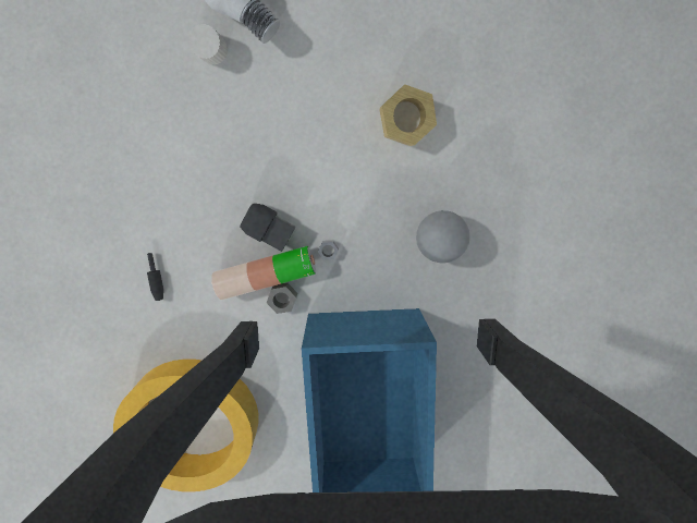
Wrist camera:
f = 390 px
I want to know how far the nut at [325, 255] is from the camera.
The nut at [325, 255] sits about 11 inches away.

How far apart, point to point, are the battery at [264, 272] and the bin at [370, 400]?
~5 inches

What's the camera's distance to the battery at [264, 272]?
The depth is 10 inches.

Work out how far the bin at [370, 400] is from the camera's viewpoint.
12 inches or so.

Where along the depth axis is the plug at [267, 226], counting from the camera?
Approximately 10 inches.

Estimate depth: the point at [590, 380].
About 12 inches.

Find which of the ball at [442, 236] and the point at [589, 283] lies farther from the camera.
Farther: the point at [589, 283]

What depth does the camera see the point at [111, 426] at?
Maybe 12 inches.

